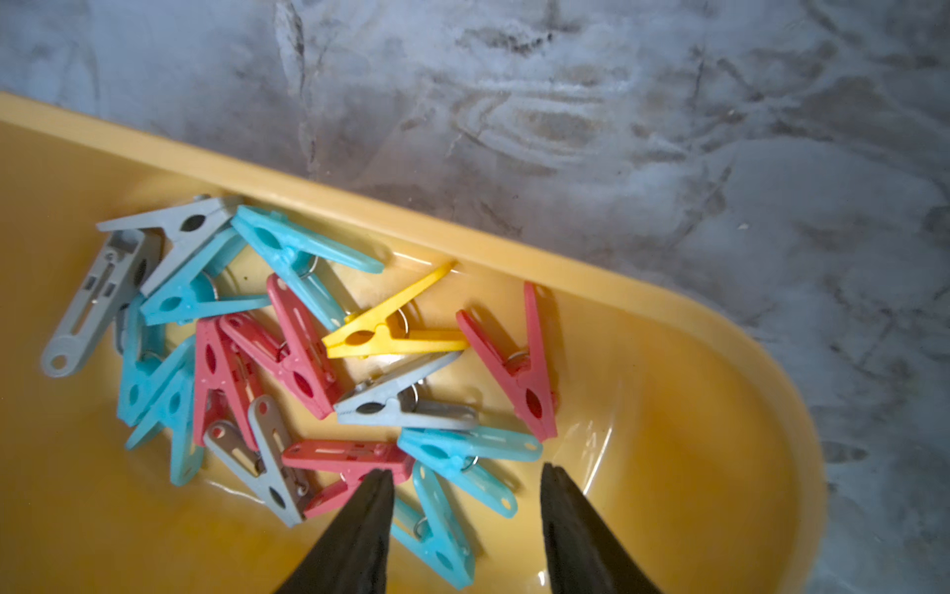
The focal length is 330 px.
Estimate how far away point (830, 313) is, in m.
0.121
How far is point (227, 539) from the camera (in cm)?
15.1
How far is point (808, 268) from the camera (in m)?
0.119
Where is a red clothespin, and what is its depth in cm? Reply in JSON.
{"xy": [295, 360], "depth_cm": 12.8}
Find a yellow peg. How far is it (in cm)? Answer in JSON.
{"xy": [364, 337], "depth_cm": 12.9}
